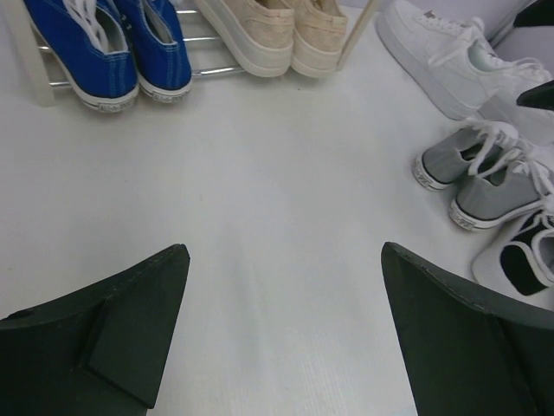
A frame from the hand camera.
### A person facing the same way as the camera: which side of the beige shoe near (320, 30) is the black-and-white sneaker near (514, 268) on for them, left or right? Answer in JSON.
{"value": "right"}

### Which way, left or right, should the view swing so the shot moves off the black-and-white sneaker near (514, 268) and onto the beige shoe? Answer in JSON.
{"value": "left"}

